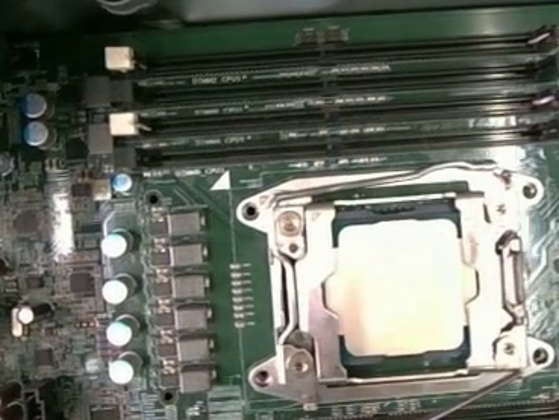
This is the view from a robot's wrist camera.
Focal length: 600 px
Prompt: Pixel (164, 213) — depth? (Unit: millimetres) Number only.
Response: 201

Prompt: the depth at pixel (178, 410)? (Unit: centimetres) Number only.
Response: 20.3

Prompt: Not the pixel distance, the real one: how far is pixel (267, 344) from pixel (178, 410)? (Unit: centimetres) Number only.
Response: 3.7

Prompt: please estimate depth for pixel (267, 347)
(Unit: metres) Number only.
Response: 0.202

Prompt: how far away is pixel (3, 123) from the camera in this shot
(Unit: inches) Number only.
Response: 7.9

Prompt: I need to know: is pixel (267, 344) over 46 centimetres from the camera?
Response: No.

